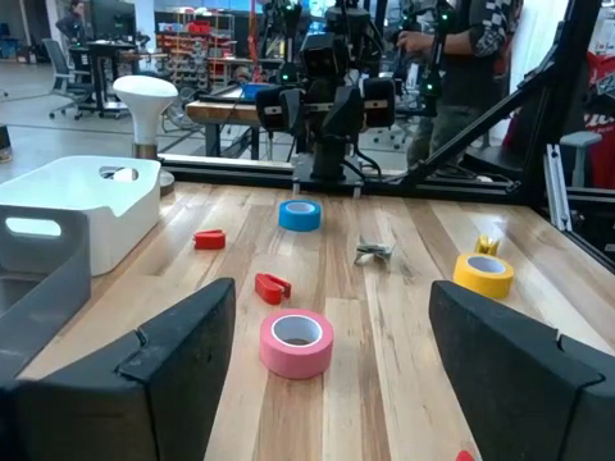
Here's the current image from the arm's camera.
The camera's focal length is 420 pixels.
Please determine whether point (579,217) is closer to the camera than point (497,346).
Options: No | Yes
No

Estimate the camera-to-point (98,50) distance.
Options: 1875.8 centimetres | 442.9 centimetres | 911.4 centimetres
442.9 centimetres

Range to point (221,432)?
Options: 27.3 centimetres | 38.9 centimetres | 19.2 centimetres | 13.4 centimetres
27.3 centimetres

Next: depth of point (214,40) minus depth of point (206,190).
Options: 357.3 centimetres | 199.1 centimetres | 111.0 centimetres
357.3 centimetres

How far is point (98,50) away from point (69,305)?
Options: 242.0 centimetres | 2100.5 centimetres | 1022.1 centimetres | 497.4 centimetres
497.4 centimetres

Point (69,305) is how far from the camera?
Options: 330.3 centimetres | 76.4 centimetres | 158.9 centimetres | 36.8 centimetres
36.8 centimetres

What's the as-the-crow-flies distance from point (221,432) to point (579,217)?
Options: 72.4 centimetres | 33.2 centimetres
72.4 centimetres

